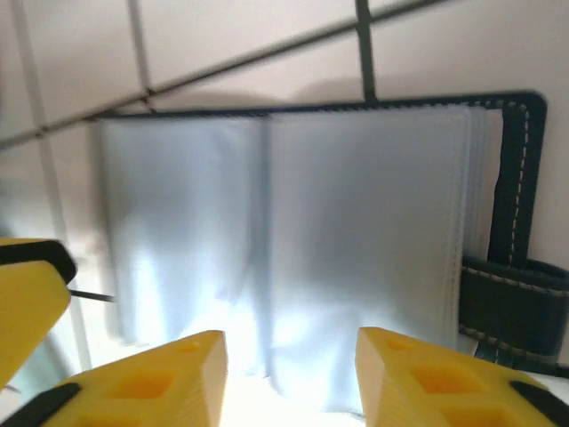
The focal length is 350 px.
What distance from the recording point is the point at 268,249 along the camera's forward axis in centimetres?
11.8

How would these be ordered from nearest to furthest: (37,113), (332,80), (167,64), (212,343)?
(212,343)
(332,80)
(167,64)
(37,113)

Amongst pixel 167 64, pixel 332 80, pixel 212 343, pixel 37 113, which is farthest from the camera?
pixel 37 113

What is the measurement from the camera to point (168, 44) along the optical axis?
0.143 meters

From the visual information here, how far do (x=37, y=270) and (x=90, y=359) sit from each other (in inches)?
6.26

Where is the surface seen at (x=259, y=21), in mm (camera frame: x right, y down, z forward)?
(-9, -67, 120)

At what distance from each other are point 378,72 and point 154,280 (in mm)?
120

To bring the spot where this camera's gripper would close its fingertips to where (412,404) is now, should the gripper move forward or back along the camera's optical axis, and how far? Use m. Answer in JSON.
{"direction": "back", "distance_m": 0.037}

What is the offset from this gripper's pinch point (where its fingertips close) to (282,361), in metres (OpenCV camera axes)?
(-0.003, 0.017, 0.032)

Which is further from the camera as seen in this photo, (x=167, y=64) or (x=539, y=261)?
(x=167, y=64)

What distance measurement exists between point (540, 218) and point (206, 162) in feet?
0.335

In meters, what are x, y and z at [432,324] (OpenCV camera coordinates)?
(0.040, 0.029, 0.094)

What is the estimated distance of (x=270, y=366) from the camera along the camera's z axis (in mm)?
129

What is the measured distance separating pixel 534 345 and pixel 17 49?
28.4 centimetres

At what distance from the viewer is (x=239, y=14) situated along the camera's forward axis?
0.405ft

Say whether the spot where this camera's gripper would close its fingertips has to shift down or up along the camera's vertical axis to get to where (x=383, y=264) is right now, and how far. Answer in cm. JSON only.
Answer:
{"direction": "up", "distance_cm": 2.1}

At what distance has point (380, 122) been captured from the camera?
0.310 feet

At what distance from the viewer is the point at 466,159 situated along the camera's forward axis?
0.301ft

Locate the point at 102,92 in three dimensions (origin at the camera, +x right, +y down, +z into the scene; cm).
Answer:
(-8.9, -6.1, 17.2)

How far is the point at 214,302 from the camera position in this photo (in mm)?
136

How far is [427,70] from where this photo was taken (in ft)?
0.313

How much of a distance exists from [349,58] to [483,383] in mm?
91

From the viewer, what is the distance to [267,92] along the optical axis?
0.403 feet

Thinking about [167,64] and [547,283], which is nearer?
[547,283]

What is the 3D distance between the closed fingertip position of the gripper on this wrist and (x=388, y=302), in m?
0.030

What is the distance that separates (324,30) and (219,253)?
83mm

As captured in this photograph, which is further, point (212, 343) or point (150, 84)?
point (150, 84)
